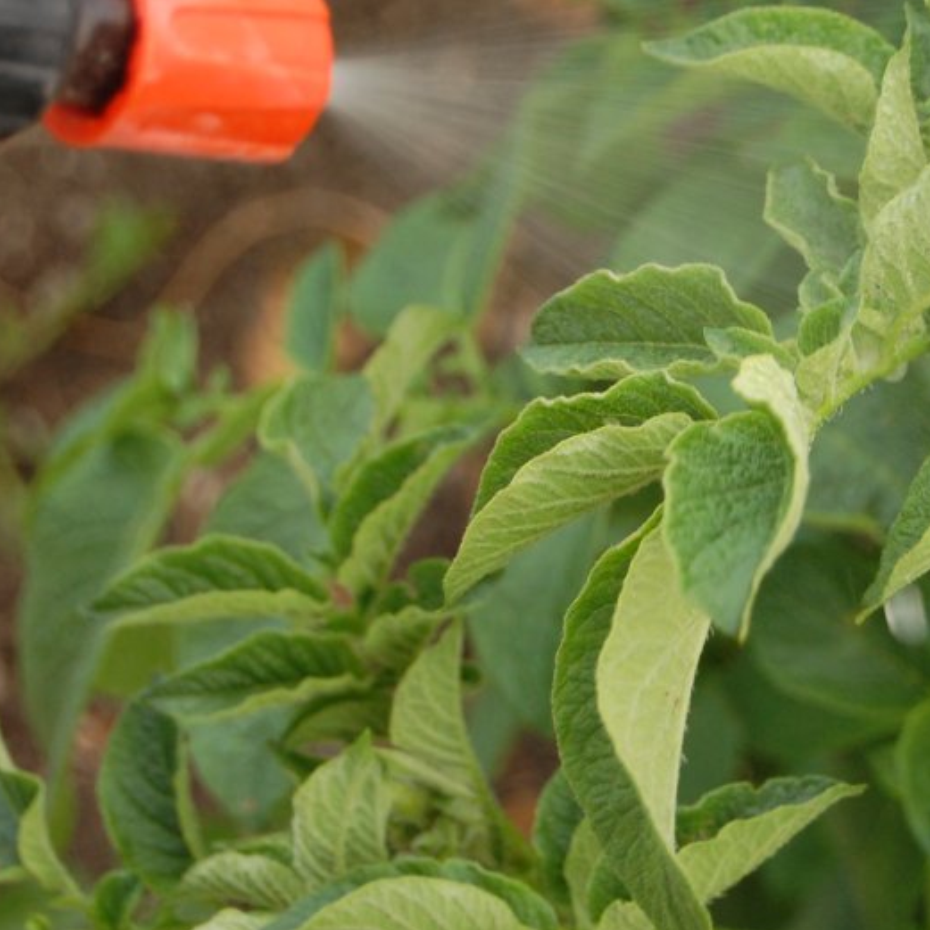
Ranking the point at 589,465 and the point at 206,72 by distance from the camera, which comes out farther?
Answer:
the point at 206,72
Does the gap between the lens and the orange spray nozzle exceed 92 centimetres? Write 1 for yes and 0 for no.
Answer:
0
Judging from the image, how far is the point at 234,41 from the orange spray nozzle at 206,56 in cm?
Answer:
about 0.5 centimetres
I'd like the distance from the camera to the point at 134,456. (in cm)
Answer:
about 48.5 centimetres
